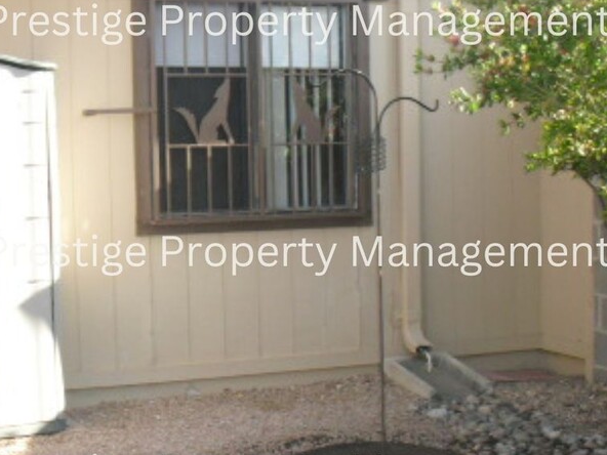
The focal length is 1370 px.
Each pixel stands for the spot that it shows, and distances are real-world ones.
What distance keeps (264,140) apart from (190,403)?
154 cm

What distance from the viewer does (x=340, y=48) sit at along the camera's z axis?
8.06m

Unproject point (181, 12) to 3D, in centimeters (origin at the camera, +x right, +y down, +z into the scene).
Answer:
(-67, -119, 768)

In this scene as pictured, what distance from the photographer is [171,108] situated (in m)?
7.69

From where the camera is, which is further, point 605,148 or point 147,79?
point 147,79

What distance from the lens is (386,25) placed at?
8.13 meters

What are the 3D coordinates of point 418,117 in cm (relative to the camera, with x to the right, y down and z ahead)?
(69, -66, 819)

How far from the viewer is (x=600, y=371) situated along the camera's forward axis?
7647 millimetres

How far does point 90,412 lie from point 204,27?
222cm

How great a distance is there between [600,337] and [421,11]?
2199 mm

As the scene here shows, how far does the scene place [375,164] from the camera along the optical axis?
7279mm

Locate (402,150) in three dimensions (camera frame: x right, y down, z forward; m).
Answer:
(0.59, -0.46, 8.13)

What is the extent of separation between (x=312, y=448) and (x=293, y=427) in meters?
0.45

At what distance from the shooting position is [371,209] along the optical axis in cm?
815

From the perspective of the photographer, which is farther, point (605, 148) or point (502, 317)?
point (502, 317)

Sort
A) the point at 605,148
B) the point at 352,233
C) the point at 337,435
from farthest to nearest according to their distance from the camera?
the point at 352,233
the point at 337,435
the point at 605,148

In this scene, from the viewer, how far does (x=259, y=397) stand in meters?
7.78

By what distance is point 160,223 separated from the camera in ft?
25.1

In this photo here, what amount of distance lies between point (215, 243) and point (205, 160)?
1.55ft

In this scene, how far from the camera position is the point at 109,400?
766cm

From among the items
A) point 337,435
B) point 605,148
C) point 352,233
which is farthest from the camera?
point 352,233

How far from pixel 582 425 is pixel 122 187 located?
2795 mm
